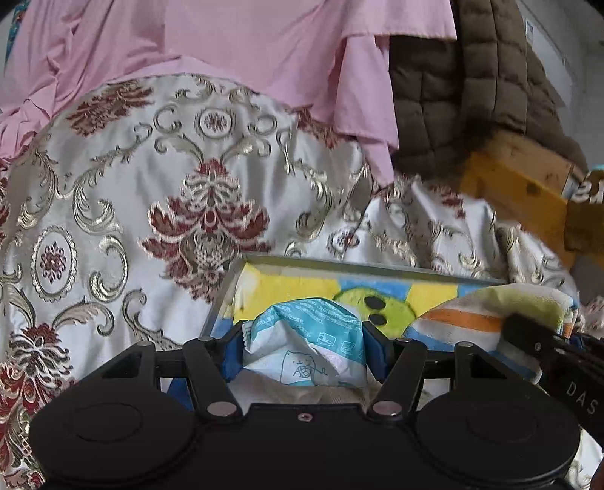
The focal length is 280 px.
Depth reading at the shallow grey tray @ column 227, row 290 in mm?
=> 281
Give me the range from the camera to the crumpled blue-and-white soft packet @ column 306, row 339. Measure in mm.
=> 126
Give me the depth of the big cream cloth @ column 125, row 196. Measure in mm.
=> 286
Tell me how far into the scene the point at column 359, row 271 sits, measured from the camera. Measure in mm.
=> 334
What's the distance to the point at column 526, row 223 from the camera position in mm?
=> 403
What is the depth value of the point at column 424, row 62 in mm?
=> 475
The point at column 487, row 329 — depth in mm?
=> 151
Would the point at column 485, row 161 be farther from the viewpoint than the point at column 238, row 152? Answer yes or no.
=> yes
